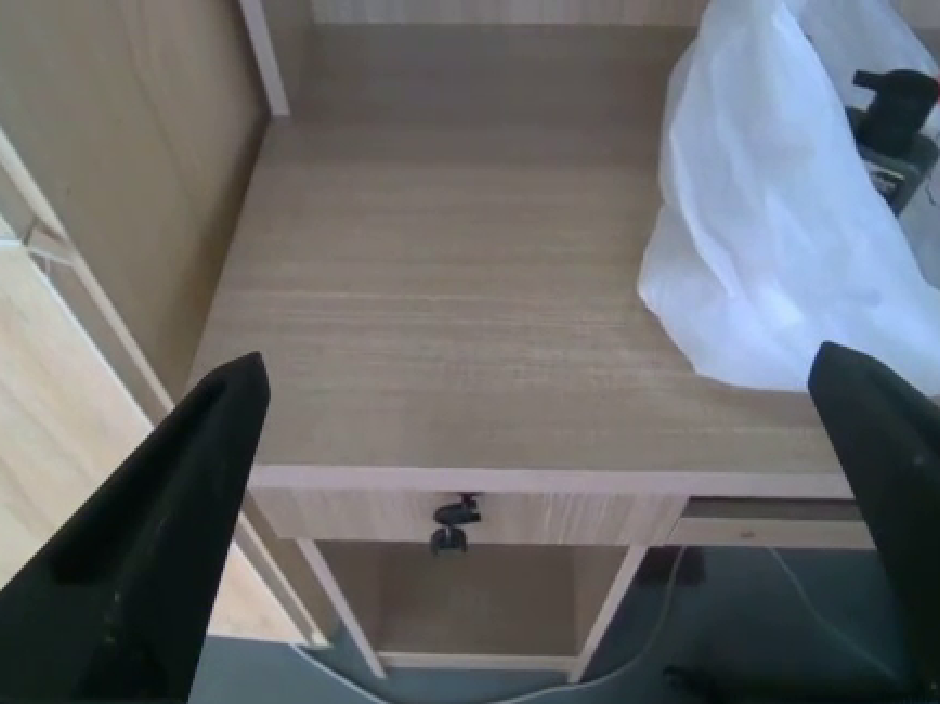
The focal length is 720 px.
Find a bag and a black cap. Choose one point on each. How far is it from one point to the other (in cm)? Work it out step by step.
Bag: at (789, 269), depth ≈ 39.3 cm
Black cap: at (906, 87), depth ≈ 39.1 cm
Difference in the image plane ≈ 11.8 cm
Depth difference = 39.3 - 39.1 = 0.2 cm
Straight-line distance = √(difference in the image plane² + depth difference²) = √(11.8² + 0.2²) = 11.8 cm
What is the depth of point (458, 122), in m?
0.59
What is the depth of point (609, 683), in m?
1.03
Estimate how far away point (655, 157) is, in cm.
56.5
